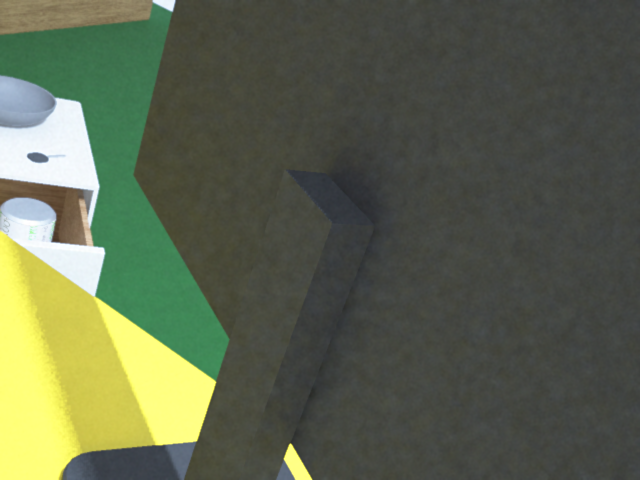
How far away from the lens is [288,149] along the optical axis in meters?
0.488

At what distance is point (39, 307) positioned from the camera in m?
0.738

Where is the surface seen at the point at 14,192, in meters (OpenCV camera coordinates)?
(-0.471, -0.073, 1.299)

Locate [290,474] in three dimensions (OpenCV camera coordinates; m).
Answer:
(-0.022, 0.178, 0.639)

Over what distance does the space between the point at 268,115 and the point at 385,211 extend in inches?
5.37

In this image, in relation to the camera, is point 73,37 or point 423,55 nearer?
point 423,55

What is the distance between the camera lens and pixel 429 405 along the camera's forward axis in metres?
0.373

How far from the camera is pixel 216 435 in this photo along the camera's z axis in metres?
0.494

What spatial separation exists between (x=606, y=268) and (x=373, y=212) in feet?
0.467

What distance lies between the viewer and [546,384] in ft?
1.038

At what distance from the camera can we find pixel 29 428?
610mm

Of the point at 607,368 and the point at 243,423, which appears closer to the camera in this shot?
the point at 607,368

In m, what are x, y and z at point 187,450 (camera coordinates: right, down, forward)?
(-0.099, 0.157, 0.626)

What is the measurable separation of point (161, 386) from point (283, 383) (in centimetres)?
28.2

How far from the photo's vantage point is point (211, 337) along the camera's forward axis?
7.969 ft

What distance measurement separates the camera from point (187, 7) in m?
0.623

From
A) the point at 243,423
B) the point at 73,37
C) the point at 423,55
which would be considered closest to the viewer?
the point at 423,55

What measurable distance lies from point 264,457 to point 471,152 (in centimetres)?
21.5

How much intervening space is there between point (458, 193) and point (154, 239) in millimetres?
2531

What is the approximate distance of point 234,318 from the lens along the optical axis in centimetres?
53.9

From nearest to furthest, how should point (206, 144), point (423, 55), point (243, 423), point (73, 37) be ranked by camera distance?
point (423, 55)
point (243, 423)
point (206, 144)
point (73, 37)

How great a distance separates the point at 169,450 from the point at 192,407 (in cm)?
6.8
